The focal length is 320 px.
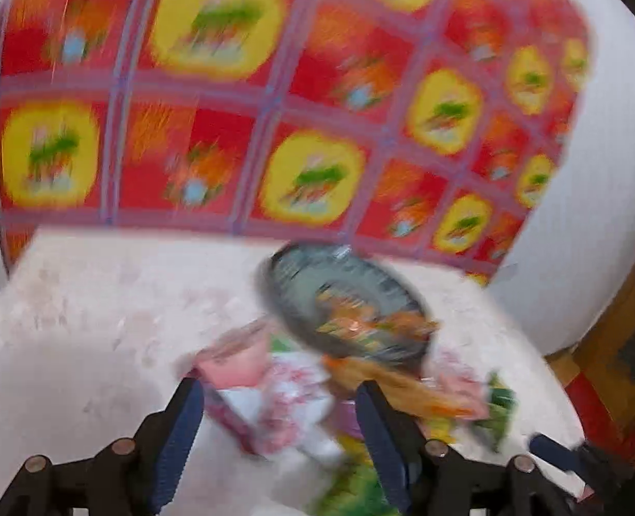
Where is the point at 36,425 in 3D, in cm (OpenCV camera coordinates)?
(-15.3, 8.7, 10.3)

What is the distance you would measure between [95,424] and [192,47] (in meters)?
0.303

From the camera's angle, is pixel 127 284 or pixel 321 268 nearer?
pixel 127 284

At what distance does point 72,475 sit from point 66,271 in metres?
0.224

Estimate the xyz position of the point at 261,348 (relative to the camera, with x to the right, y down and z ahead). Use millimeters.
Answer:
(-33, 53, 177)

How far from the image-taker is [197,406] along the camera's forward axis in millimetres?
98

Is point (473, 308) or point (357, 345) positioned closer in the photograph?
point (357, 345)

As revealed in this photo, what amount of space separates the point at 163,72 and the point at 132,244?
0.558 ft

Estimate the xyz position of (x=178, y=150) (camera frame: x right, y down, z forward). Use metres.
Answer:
(-0.132, -0.111, 0.278)

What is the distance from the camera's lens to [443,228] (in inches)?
19.28

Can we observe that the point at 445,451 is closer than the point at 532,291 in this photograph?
Yes

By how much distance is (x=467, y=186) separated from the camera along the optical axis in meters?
0.452

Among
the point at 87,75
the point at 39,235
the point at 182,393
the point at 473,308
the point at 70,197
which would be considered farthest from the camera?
the point at 473,308

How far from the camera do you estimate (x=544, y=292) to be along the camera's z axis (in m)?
0.880

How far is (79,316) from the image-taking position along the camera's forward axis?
17.8 centimetres

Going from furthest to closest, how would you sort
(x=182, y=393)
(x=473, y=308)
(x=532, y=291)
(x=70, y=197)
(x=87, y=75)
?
(x=532, y=291) > (x=473, y=308) > (x=70, y=197) > (x=87, y=75) > (x=182, y=393)

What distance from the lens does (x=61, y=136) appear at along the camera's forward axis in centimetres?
21.3

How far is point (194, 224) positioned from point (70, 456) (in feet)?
0.885

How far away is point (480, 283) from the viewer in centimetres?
64.8

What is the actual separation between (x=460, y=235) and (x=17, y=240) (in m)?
0.647

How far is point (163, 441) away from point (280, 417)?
97mm

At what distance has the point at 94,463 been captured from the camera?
0.169 ft

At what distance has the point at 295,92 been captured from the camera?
289 mm
